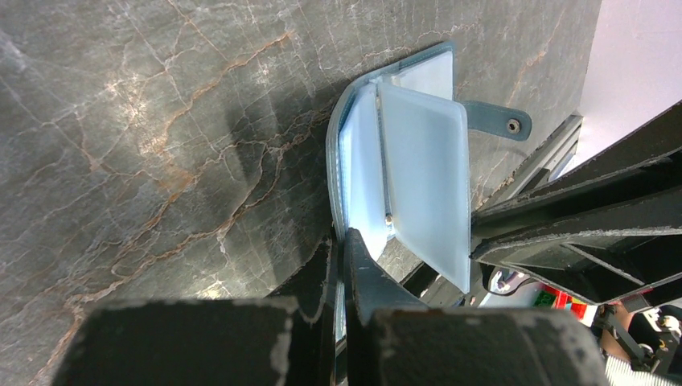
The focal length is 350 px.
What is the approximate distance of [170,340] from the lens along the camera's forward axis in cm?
3.1

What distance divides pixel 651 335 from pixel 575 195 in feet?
4.474

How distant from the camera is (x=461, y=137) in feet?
0.413

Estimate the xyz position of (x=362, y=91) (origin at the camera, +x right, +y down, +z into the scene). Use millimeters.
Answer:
(7, -47, 158)

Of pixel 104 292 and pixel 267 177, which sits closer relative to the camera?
pixel 104 292

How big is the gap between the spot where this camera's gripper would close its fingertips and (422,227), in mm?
42

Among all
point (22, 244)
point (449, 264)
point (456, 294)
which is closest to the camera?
point (22, 244)

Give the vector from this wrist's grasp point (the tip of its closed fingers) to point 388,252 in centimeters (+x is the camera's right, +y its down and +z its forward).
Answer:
(2.9, 1.9, 7.9)

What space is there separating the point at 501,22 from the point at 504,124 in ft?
0.332

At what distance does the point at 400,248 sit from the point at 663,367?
132.2 cm

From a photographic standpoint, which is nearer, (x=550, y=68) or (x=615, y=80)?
(x=550, y=68)

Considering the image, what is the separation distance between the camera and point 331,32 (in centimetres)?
14.7

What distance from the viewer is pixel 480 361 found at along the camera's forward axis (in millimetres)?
30

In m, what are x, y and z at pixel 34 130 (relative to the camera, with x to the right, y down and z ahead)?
(-0.078, -0.016, 0.086)

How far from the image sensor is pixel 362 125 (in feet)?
0.518

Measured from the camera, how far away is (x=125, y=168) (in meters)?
0.103

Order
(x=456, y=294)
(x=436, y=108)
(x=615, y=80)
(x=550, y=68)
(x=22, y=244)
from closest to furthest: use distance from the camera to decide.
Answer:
(x=22, y=244) → (x=436, y=108) → (x=456, y=294) → (x=550, y=68) → (x=615, y=80)

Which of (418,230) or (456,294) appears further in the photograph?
(456,294)

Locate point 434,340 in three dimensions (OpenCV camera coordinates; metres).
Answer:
(0.008, 0.013, 0.031)

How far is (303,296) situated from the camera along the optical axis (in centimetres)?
8.0

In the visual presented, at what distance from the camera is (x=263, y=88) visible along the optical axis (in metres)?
0.130

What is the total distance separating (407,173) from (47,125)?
0.126 meters

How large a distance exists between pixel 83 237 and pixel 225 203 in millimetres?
45

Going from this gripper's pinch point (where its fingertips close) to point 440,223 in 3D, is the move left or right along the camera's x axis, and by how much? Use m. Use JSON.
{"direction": "right", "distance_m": 0.043}

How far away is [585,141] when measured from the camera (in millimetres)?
617

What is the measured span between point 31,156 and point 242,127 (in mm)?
60

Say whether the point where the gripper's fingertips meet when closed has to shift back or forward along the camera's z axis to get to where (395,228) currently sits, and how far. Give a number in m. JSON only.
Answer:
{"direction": "forward", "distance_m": 0.041}
